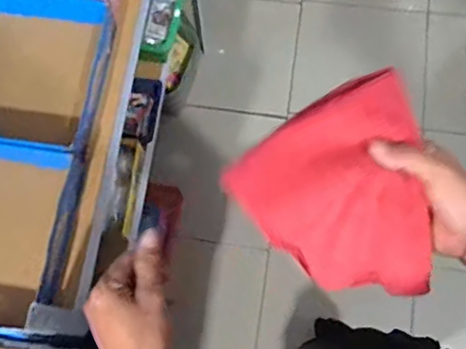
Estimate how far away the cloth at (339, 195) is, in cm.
49.6
